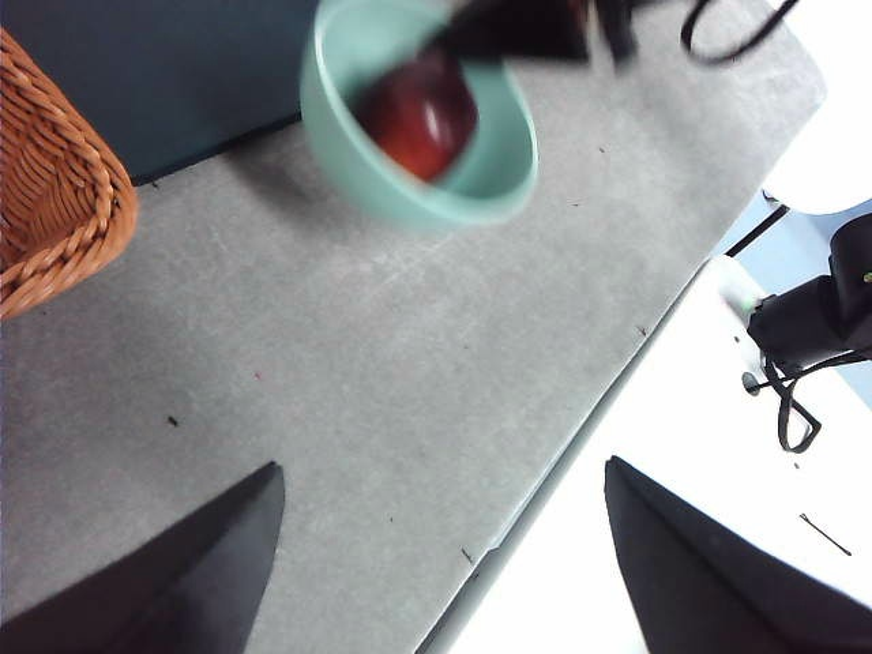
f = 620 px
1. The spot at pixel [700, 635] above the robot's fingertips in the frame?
No.
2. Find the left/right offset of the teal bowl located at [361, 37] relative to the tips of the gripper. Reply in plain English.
Lining my fingers up with the teal bowl takes a sideways move of 4.4 cm to the left.
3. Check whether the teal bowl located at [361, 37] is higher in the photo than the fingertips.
Yes.
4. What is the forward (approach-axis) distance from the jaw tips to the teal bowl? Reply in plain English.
The remaining forward travel before the fingers are even with the teal bowl is 24.3 cm.
